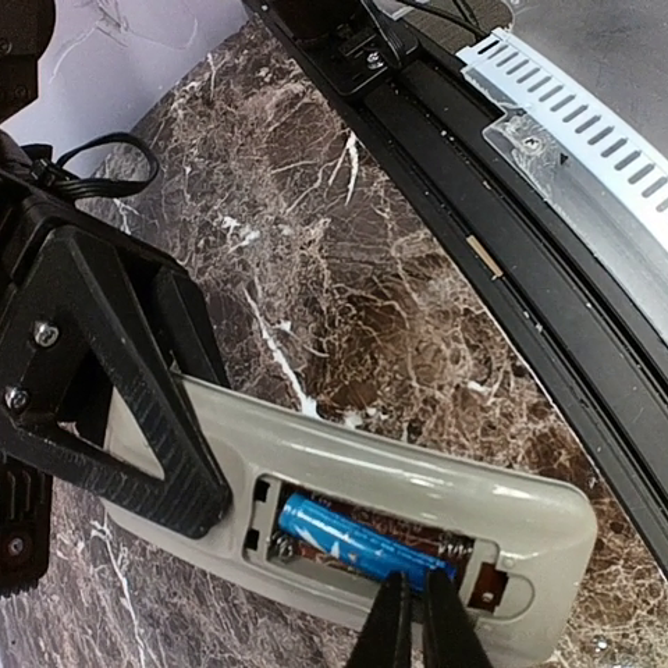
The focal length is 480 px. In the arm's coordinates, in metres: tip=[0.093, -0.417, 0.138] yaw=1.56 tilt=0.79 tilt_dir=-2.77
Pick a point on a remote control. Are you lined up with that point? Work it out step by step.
Remote control: at (530, 515)
Going straight down, the gripper lands at: (512, 528)
Offset right in the picture ≈ 0.025 m
Offset up in the picture ≈ 0.015 m
Picture right, in the arm's axes = (cos(yaw), sin(yaw)) = (cos(1.56), sin(1.56)) = (0.011, 1.000)
Picture up, in the arm's axes = (-sin(yaw), cos(yaw)) = (-1.000, 0.011)
Move = offset right · picture right + offset up · picture up = 0.025 · (0.011, 1.000) + 0.015 · (-1.000, 0.011) = (-0.015, 0.025) m
Goal = tip + move = (0.093, -0.417) + (-0.015, 0.025) = (0.078, -0.392) m
Distance to move = √((-0.015)² + 0.025²) = 0.029 m
Lined up (within 0.02 m)? 0.029 ≥ 0.02, so no
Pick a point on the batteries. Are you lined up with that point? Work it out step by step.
Batteries: at (362, 535)
Going straight down, the gripper lands at: (512, 528)
Offset right in the picture ≈ -0.011 m
Offset up in the picture ≈ 0.012 m
Picture right, in the arm's axes = (cos(yaw), sin(yaw)) = (cos(1.56), sin(1.56)) = (0.011, 1.000)
Picture up, in the arm's axes = (-sin(yaw), cos(yaw)) = (-1.000, 0.011)
Move = offset right · picture right + offset up · picture up = -0.011 · (0.011, 1.000) + 0.012 · (-1.000, 0.011) = (-0.012, -0.011) m
Goal = tip + move = (0.093, -0.417) + (-0.012, -0.011) = (0.081, -0.428) m
Distance to move = √((-0.012)² + (-0.011)²) = 0.016 m
Lined up (within 0.02 m)? 0.016 < 0.02, so yes
